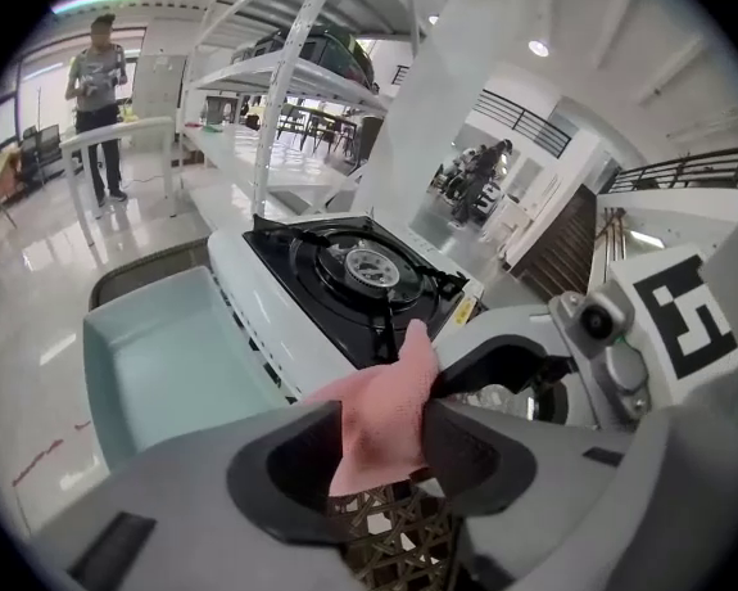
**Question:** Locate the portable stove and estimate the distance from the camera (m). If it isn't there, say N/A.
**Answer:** (354, 274), 0.205m

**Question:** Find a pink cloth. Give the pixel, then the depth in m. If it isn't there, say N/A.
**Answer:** (388, 409), 0.082m

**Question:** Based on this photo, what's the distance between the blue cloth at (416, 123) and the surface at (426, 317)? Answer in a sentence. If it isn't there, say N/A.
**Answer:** N/A

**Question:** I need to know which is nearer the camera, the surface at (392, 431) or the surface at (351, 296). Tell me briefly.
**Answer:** Closer: the surface at (392, 431)

